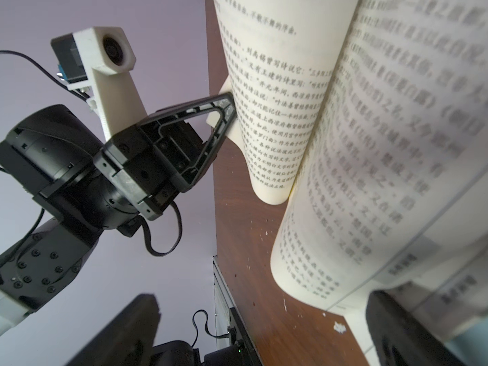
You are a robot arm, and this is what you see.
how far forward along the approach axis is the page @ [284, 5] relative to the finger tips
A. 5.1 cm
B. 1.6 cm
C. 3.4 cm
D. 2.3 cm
A
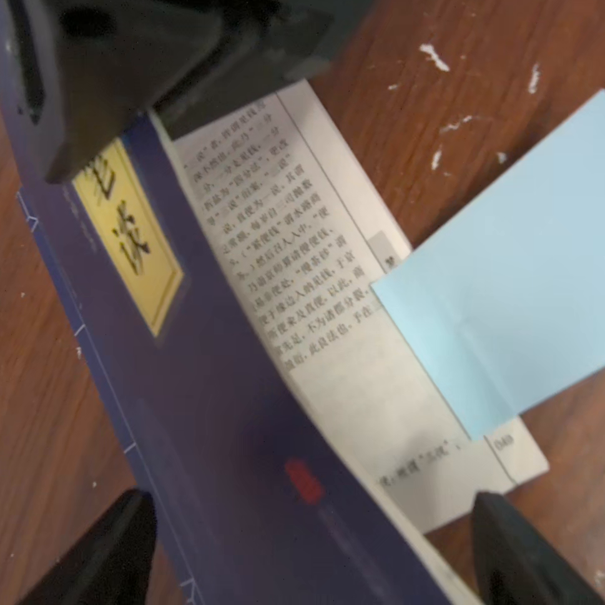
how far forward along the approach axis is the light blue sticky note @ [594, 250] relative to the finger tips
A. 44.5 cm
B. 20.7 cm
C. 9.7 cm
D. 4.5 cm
D
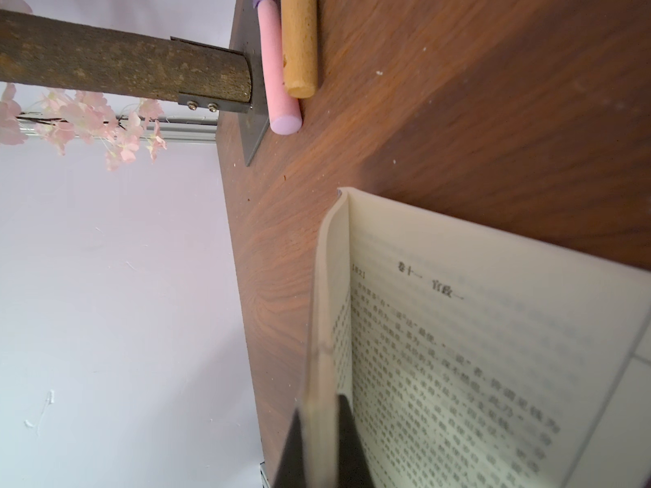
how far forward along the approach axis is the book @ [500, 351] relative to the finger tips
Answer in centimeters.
0.7 cm
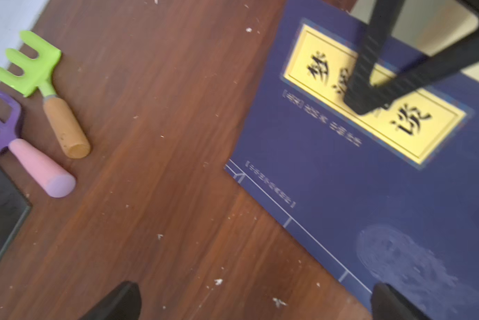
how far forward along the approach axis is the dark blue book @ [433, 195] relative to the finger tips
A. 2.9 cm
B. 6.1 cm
A
